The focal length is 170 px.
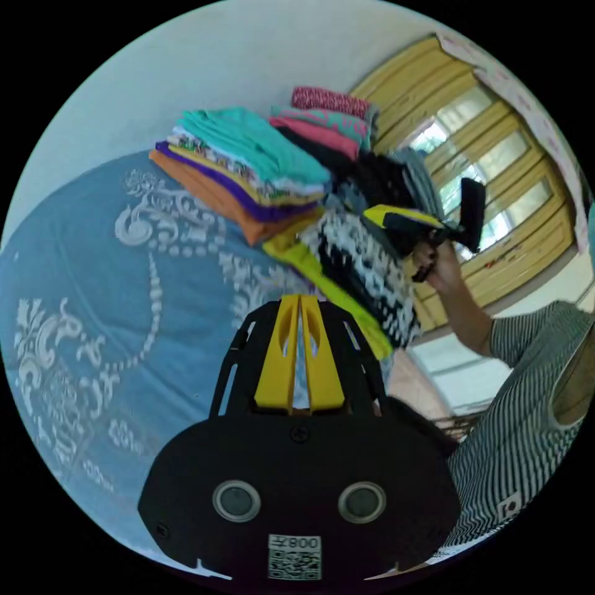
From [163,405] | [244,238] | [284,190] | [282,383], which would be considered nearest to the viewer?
[282,383]

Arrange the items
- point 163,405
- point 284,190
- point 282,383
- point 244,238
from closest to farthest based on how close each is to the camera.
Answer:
point 282,383, point 163,405, point 284,190, point 244,238

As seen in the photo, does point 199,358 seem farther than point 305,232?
No

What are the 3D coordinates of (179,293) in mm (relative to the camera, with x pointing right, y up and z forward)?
(-220, 18, 272)

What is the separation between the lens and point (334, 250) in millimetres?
407

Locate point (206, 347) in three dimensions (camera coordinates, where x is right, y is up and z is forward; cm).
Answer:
(-15.8, -7.4, 26.2)

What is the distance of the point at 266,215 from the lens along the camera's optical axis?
0.36m

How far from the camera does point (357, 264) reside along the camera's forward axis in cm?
40.0

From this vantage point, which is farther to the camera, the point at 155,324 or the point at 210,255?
the point at 210,255

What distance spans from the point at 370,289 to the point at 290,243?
0.772 feet

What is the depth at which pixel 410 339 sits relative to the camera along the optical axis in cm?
40.7

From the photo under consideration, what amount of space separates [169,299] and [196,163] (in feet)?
1.12

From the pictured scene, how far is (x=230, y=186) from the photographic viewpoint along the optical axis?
0.32 metres

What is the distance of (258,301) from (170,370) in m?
0.21

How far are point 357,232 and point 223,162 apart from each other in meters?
0.37

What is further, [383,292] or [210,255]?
[383,292]

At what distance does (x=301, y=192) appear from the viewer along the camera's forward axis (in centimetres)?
38.8

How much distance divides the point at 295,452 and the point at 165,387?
27.4 centimetres

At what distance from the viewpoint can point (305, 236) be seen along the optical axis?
0.42 metres

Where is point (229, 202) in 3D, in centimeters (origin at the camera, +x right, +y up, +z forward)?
(-16.1, 22.8, 33.9)

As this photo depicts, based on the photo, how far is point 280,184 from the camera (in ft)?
1.05

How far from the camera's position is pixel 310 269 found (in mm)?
416

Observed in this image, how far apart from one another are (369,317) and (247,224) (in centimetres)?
37.7
